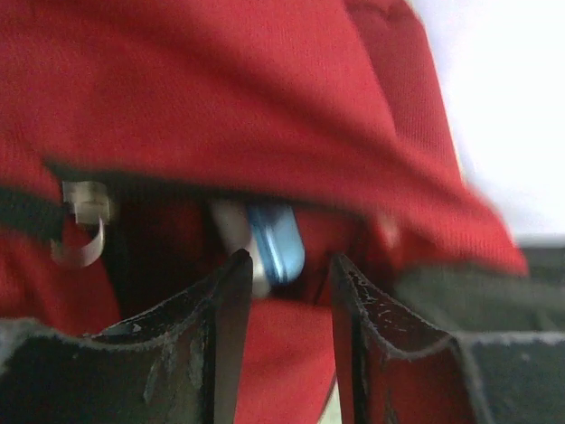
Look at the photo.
1. How far does the camera sit from point (247, 103)? Give it in centimetres.
About 11.4 cm.
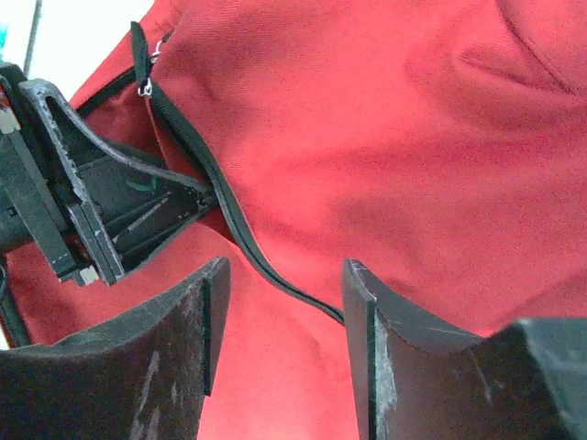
2. How far does the camera sit from point (5, 38)? Give it in centimetres.
About 34.5 cm.
